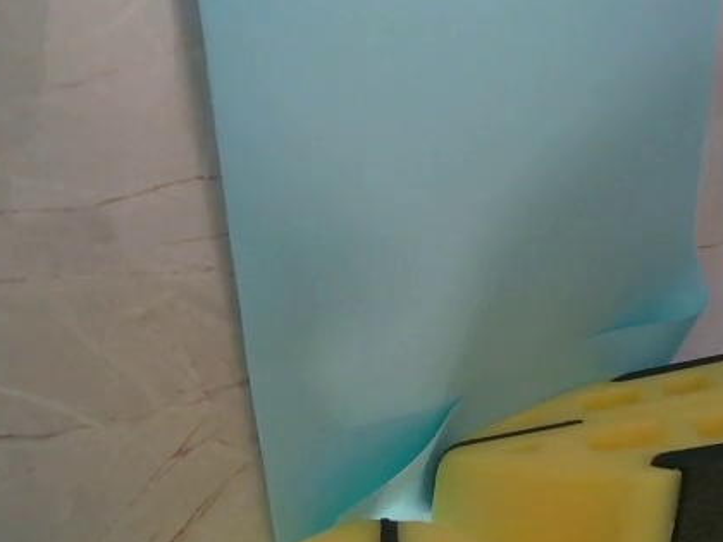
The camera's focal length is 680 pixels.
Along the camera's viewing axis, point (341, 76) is 8 cm out.
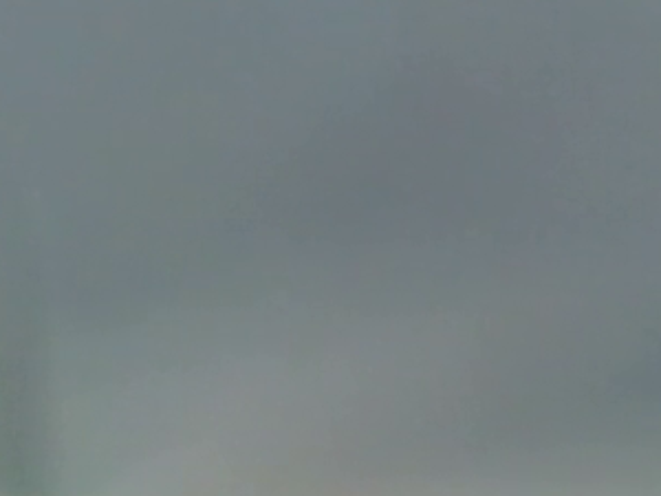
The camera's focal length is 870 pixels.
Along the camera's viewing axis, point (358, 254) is 10 cm out.
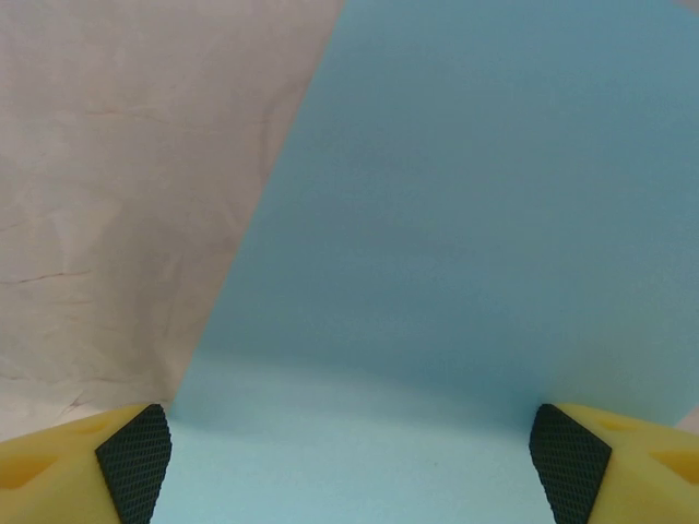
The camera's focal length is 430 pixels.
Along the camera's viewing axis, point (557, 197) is 8 cm out.
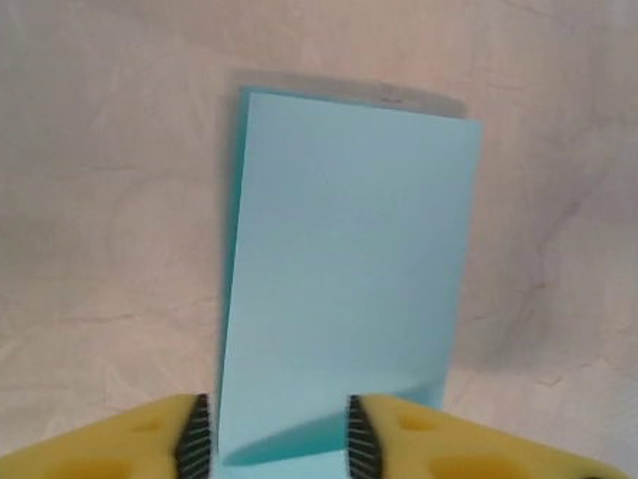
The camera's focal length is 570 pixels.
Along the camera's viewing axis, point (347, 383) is 18 cm out.
